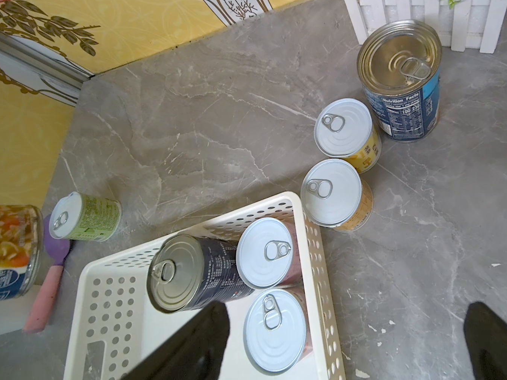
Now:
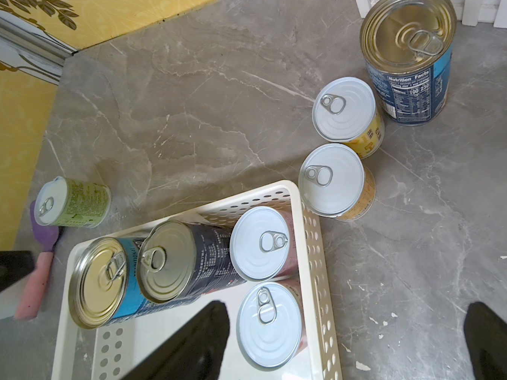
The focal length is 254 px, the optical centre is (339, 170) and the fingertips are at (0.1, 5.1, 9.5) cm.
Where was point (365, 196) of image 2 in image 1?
[363, 208]
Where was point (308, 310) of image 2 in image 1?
[312, 314]
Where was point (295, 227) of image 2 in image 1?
[297, 237]
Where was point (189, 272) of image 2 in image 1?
[197, 282]
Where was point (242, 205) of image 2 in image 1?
[247, 217]
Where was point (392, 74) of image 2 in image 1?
[386, 96]
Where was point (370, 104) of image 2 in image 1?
[367, 123]
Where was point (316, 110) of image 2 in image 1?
[317, 128]
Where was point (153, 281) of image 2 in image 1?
[162, 292]
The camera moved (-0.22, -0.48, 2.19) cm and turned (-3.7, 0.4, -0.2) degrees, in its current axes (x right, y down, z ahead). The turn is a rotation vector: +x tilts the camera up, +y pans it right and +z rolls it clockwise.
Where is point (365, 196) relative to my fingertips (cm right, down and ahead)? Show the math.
In image 1: (363, 208)
Lens distortion: small
With the camera's turn undone = (363, 208) rotated by (3.7, -0.4, 0.2) degrees = (361, 191)
Parallax in y = 191 - 196 = -5 px, too small to triangulate
Depth by eye ~ 28.5 cm
Right of the camera = (x - centre x) * depth / focal length = (365 - 339) * 28.5 / 254 = 2.9 cm
Down from the camera = (y - centre y) * depth / focal length = (196 - 170) * 28.5 / 254 = 2.9 cm
From the fingertips = (right, down, depth) - fingertips = (2.9, 2.9, 28.5) - (0.1, 5.1, 9.5) = (2.8, -2.2, 19.0) cm
Between the fingers? no
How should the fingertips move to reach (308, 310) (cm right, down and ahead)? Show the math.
In image 1: (312, 314)
Lens distortion: small
With the camera's turn undone = (312, 314) rotated by (3.7, -0.4, 0.2) degrees = (311, 293)
Parallax in y = 293 - 310 = -17 px
Pixels from centre = 293 - 170 = 123 px
Depth = (focal length * move down - pixels from centre * move ahead) / parallax = (254 * (-0.48) - 123 * 2.19) / (-17) = (-121.92 - 269.37) / (-17) = -391.29 / (-17) = 23.0 cm
Right of the camera ~ -2.9 cm
Down from the camera ~ 11.8 cm
From the fingertips = (right, down, depth) - fingertips = (-2.9, 11.8, 23.0) - (0.1, 5.1, 9.5) = (-3.0, 6.7, 13.5) cm
Between the fingers? no
